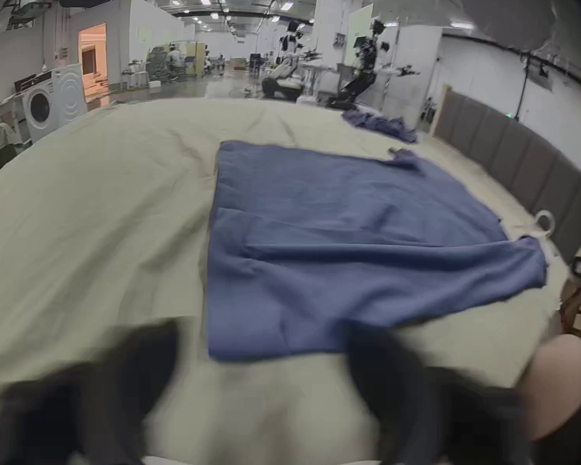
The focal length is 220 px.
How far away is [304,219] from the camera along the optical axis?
249mm

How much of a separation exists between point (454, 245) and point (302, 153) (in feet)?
1.019

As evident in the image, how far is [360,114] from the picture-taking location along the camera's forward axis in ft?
2.570

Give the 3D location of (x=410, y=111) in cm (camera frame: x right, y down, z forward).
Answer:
(172.7, -164.5, 250.1)

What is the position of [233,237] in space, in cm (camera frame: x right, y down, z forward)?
(-5.5, 0.5, 20.4)

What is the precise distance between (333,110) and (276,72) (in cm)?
339.6

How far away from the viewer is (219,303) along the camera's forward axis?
0.153 metres

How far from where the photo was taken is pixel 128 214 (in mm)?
199

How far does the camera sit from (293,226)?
236mm

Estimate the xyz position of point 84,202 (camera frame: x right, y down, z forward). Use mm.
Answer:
(-265, -38, 198)

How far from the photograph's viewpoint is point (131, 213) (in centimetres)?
20.2

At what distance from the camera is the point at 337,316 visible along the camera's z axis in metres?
0.162

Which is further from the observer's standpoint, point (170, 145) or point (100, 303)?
point (170, 145)

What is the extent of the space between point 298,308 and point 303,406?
73 millimetres

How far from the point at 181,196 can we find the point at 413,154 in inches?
26.88

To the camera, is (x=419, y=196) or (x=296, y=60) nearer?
(x=419, y=196)

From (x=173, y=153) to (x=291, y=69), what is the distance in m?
4.275

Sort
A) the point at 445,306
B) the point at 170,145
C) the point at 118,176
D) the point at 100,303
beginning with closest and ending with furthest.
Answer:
1. the point at 100,303
2. the point at 445,306
3. the point at 118,176
4. the point at 170,145

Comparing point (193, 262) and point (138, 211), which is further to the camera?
point (138, 211)

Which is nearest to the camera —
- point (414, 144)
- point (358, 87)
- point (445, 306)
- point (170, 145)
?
point (445, 306)

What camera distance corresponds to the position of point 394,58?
2.521 m

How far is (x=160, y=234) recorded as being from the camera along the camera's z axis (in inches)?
7.45

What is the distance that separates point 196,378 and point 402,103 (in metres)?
3.633
